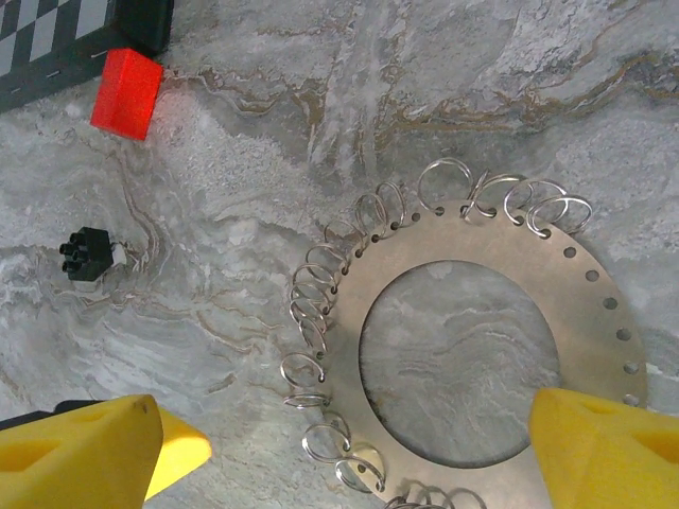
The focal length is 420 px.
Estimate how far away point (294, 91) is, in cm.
24.7
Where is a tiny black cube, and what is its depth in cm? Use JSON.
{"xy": [88, 255], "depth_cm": 31.3}
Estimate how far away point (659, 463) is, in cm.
6.1
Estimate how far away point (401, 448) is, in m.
0.184
